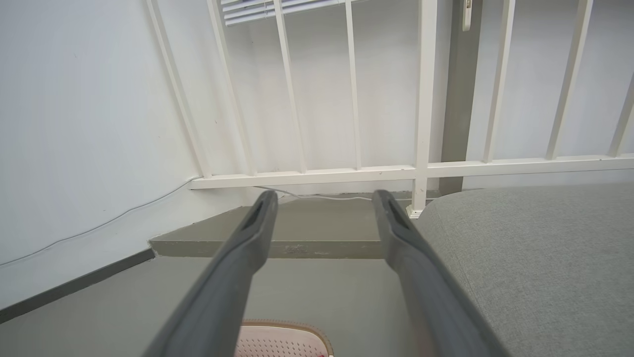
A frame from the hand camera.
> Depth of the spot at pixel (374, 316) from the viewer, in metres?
0.606 metres
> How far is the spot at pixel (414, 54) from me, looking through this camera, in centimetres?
86.6 centimetres
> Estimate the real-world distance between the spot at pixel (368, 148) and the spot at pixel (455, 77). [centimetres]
39.9 centimetres
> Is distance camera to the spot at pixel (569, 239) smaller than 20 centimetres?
No
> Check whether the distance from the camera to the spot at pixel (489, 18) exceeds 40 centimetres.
Yes
